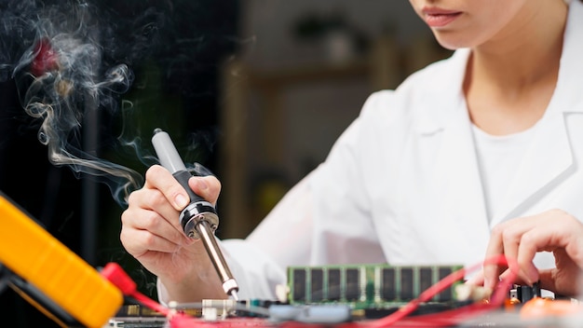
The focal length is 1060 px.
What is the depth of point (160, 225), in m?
0.976
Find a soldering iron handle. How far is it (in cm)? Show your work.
Position in the image: (172, 161)
Endpoints: (155, 129), (196, 201)
Size in pixels = sqrt((196 - 155)^2 + (201 - 129)^2) = 83 px
Actual size: about 7.6 cm
Depth = focal length * actual size / size in pixels = 1060 * 7.6 / 83 = 97.1 cm
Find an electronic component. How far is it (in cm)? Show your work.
Position in the image: (366, 284)
Endpoints: (288, 286), (455, 284)
Size in pixels = sqrt((455 - 288)^2 + (286 - 284)^2) = 167 px
Actual size: about 12.1 cm
Depth = focal length * actual size / size in pixels = 1060 * 12.1 / 167 = 76.8 cm
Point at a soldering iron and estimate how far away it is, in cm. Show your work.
Position in the image: (195, 211)
Endpoints: (155, 129), (237, 298)
Size in pixels = sqrt((237 - 155)^2 + (298 - 129)^2) = 188 px
Actual size: about 16.3 cm
Depth = focal length * actual size / size in pixels = 1060 * 16.3 / 188 = 91.9 cm
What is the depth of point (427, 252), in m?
1.230
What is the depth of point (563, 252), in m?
0.955
